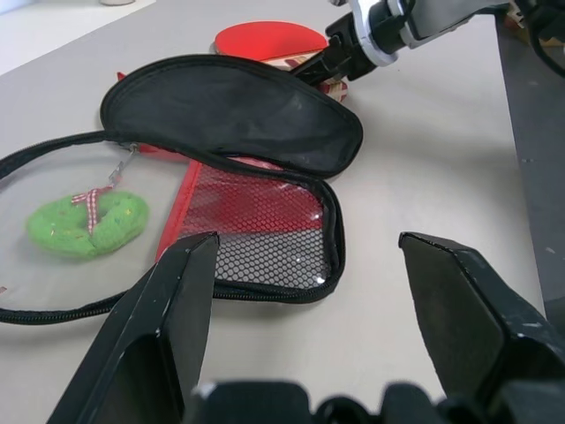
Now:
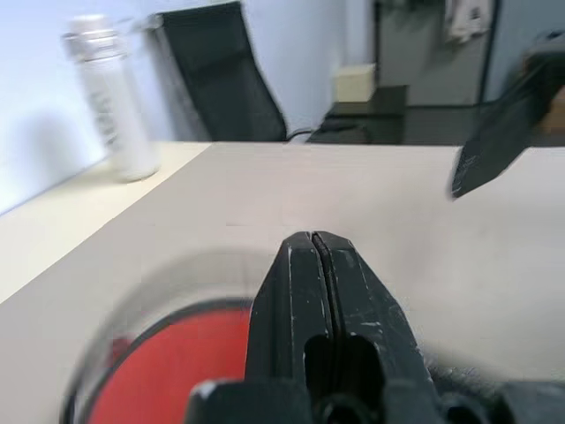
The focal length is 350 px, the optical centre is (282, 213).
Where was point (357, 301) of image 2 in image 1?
on the gripper
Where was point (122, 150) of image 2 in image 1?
out of view
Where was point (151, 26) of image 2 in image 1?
out of view
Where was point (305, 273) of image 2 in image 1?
on the gripper
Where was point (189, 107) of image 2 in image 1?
out of view
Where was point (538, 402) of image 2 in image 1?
on the gripper
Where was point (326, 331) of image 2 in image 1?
on the gripper
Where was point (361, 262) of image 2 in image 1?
on the gripper
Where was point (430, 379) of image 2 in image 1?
on the gripper
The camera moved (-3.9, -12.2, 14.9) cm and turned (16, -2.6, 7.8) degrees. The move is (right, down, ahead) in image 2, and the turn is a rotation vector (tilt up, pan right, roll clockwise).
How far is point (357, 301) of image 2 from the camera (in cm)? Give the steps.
In image 1: it moves with the camera, so can't triangulate
Depth by eye ≈ 6.6 cm
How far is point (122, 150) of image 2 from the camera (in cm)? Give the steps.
In image 1: out of view, so can't triangulate
Depth by eye ≈ 61.5 cm
